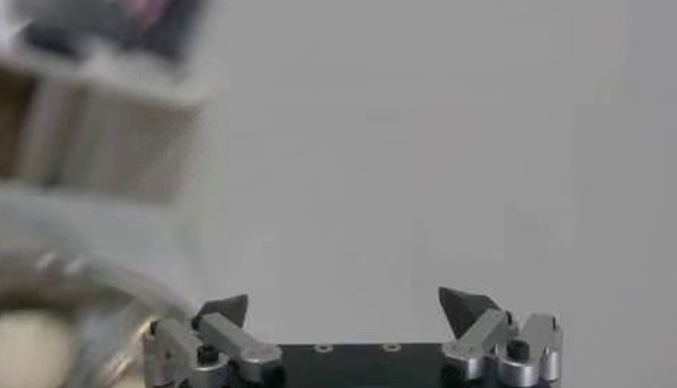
Pixel <252, 109> is at a depth of 795 millimeters.
The distance of pixel <140, 198> from pixel <539, 82> is about 896 millimeters.
Relative to the camera, pixel <369, 264> sits at a depth of 559 millimeters.
Between pixel <140, 198> and pixel <660, 261>, the greater distance from the camera belongs to pixel <140, 198>.
